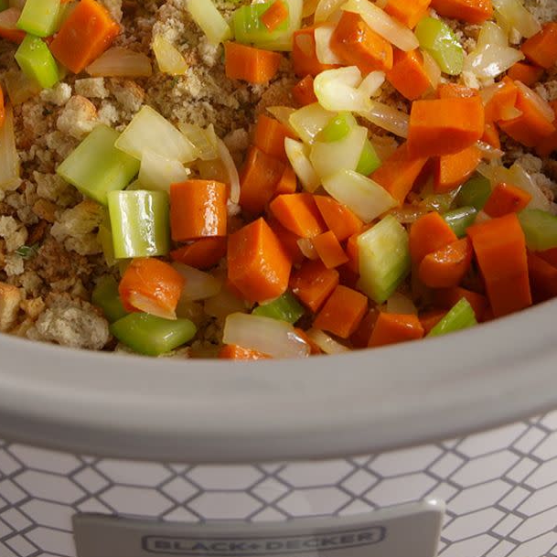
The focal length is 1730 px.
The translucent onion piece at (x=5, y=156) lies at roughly fifty-two centimetres from the camera.
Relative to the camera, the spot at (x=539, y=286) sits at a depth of fifty centimetres.
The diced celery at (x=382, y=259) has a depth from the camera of forty-nine centimetres.
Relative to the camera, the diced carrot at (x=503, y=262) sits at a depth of forty-nine centimetres.
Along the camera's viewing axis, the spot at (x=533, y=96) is fifty-three centimetres out.
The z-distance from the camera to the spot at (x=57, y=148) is fifty-two centimetres.
